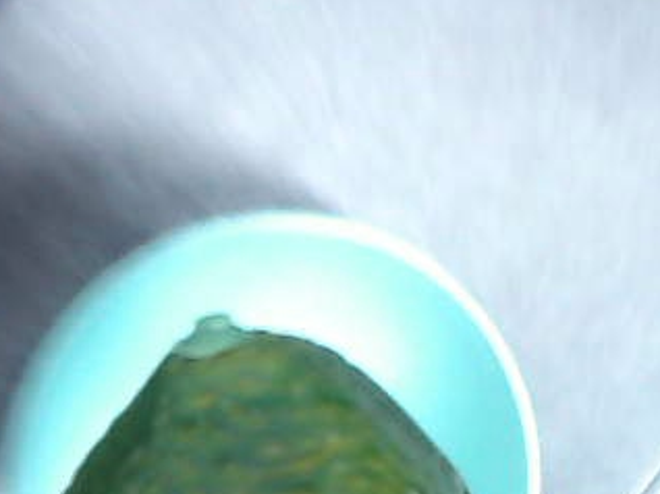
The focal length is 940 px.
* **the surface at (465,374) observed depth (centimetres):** 24.6
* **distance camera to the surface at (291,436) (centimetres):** 9.9
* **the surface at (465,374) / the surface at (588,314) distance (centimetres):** 6.9
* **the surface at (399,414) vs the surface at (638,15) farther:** surface at (638,15)
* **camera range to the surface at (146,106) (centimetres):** 26.9
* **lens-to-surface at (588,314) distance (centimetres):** 29.7
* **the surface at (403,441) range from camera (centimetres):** 10.7
